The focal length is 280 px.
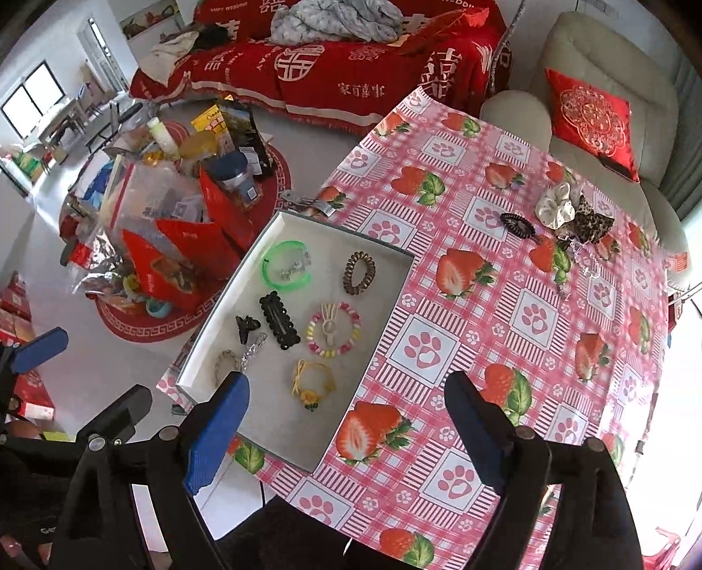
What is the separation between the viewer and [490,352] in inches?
12.76

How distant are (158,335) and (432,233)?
65.8cm

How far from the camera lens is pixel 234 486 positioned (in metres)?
0.708

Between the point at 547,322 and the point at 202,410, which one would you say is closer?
the point at 202,410

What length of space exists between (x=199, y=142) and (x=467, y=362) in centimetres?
77.5

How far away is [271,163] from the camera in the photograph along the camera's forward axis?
73.0 centimetres

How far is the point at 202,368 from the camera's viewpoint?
1.096 feet

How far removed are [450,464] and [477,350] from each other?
0.490 feet

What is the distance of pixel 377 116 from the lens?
1078mm

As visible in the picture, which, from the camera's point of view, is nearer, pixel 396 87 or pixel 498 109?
pixel 498 109

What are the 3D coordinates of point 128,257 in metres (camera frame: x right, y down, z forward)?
(-0.544, -0.077, 0.528)

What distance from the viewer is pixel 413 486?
0.867 ft

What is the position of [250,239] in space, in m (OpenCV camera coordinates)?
(-0.241, -0.112, 0.644)

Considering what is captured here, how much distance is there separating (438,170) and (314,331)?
1.158ft

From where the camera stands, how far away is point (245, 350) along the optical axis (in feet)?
1.117

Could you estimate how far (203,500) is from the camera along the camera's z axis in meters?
0.679

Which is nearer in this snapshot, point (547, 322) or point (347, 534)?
point (347, 534)

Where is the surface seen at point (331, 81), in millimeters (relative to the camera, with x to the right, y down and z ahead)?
(-84, -925, 1025)

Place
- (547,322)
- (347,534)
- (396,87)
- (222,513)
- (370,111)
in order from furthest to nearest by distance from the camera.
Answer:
(370,111), (396,87), (222,513), (547,322), (347,534)

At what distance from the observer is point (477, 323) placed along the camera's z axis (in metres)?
0.341

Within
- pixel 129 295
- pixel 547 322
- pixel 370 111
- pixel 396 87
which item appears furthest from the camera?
pixel 370 111

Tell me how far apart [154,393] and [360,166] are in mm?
1073

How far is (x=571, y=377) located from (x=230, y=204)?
2.393 ft
